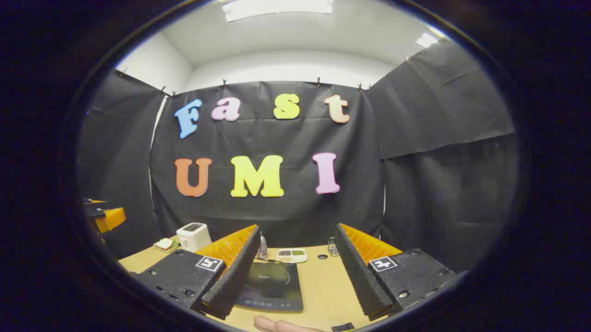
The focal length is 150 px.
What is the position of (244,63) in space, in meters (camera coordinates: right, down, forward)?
(-0.628, -1.454, 1.256)

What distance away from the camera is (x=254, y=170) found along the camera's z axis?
3.290 feet

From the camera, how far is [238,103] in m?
1.04

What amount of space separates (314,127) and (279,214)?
29.43 inches

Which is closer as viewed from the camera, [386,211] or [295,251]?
[295,251]

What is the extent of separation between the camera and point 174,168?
2.726 ft

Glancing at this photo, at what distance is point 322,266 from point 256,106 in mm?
1298

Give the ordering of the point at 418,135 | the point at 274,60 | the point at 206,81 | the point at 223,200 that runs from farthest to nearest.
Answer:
1. the point at 274,60
2. the point at 206,81
3. the point at 223,200
4. the point at 418,135

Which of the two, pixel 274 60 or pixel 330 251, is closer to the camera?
pixel 330 251

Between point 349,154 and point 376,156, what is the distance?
0.22m

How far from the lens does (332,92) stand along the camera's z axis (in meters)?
1.15

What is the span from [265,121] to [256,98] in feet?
0.93

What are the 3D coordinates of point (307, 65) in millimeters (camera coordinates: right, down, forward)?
(119, -1382, 1318)

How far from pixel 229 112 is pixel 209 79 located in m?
0.78

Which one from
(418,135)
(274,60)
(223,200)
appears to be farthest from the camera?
(274,60)

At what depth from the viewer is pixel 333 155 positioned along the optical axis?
1.02m

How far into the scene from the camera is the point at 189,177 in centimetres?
87.1

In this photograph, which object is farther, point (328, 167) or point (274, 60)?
point (274, 60)

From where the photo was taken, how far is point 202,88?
3.259 ft

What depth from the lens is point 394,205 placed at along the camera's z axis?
32.12 inches

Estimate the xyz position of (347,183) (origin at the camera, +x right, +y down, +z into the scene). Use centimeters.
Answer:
(35.5, 10.9, 99.9)

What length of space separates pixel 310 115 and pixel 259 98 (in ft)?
1.51

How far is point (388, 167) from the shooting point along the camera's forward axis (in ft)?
2.99
